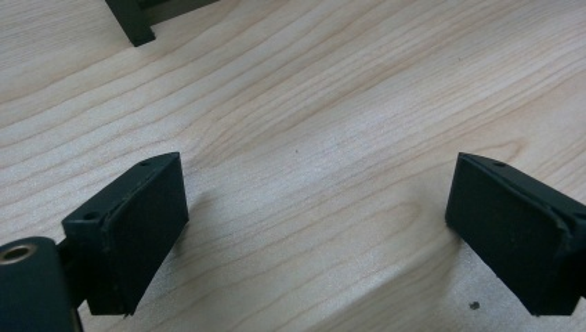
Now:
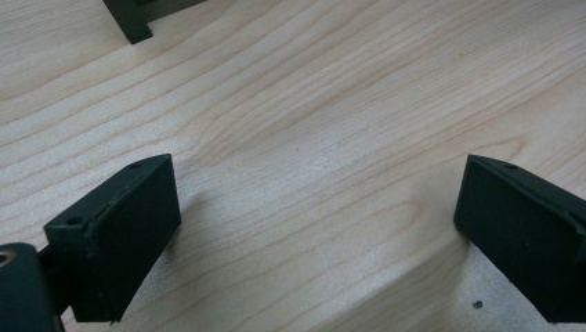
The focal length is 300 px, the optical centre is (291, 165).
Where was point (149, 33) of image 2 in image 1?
[152, 36]
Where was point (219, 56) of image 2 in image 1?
[220, 58]
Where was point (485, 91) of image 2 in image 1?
[483, 95]
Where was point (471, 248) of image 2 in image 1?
[467, 248]
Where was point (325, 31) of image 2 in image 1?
[325, 34]
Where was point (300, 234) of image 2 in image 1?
[299, 235]
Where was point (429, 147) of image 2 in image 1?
[427, 149]
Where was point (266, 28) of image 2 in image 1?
[267, 31]
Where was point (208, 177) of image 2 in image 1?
[208, 178]
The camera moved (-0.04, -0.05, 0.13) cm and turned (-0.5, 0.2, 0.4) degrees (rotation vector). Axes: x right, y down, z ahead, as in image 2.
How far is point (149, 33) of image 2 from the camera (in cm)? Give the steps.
Match in image 1: (152, 36)
Lens distortion: small
Corrected for the turn = (152, 36) rotated by (0.5, -0.2, -0.4) degrees = (149, 34)
Shift in y = 34 - 33 = 1 px, too small to triangulate
Estimated depth ~ 12.8 cm
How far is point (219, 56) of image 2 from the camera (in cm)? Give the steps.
Match in image 1: (220, 58)
Lens distortion: small
Corrected for the turn = (220, 58) rotated by (0.5, -0.2, -0.4) degrees = (218, 55)
Shift in x = 218 - 219 = -1 px, too small to triangulate
Estimated depth ~ 12.5 cm
